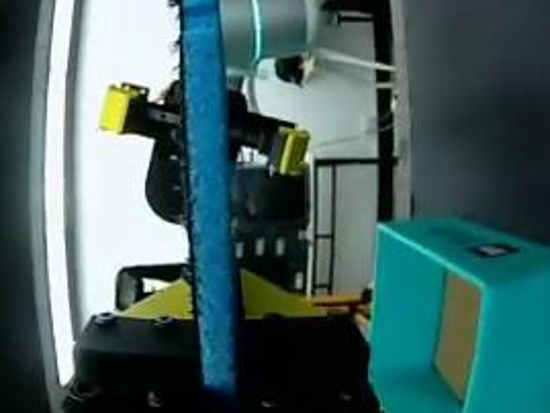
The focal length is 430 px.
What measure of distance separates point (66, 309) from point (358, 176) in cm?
246.6

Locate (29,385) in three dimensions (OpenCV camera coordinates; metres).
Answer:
(-1.996, 1.674, 3.083)

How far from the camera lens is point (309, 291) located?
2813 millimetres

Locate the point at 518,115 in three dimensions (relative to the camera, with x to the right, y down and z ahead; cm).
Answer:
(32.2, -10.0, 49.6)

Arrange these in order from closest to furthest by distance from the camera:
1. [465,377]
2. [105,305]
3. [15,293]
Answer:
1. [465,377]
2. [15,293]
3. [105,305]

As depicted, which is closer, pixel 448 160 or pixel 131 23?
pixel 448 160

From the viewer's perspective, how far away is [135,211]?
322.6 centimetres

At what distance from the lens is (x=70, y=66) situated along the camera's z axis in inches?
113.65

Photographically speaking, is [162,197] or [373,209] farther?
[373,209]

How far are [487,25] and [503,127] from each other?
0.151m

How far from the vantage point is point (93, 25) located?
2.962 meters

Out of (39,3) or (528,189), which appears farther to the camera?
(39,3)

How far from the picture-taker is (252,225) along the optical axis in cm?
278.7

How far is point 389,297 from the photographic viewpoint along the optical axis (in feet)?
2.400

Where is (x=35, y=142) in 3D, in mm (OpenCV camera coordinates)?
(-1724, -403, 2765)

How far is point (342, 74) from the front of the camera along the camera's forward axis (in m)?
3.152

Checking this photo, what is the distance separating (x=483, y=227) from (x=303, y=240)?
221.3 cm

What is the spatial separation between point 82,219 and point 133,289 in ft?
3.834

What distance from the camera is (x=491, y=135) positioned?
0.570m

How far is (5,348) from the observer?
117.97 inches

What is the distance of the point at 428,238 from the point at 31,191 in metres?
3.007

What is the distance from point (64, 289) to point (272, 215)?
5.576ft

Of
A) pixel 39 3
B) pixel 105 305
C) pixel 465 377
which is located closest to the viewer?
pixel 465 377
